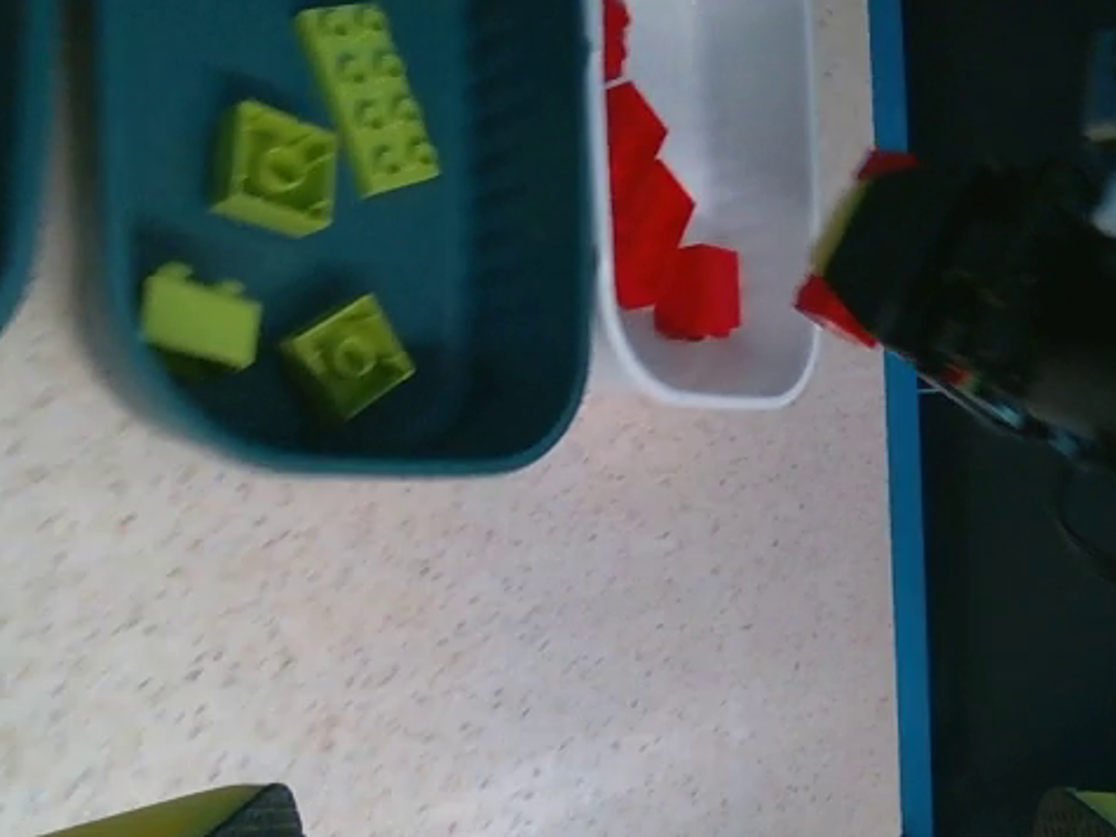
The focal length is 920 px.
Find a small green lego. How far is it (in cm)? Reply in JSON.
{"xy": [275, 160], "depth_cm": 29.6}
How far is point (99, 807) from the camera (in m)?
0.28
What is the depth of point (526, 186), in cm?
35.1
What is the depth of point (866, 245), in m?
0.29
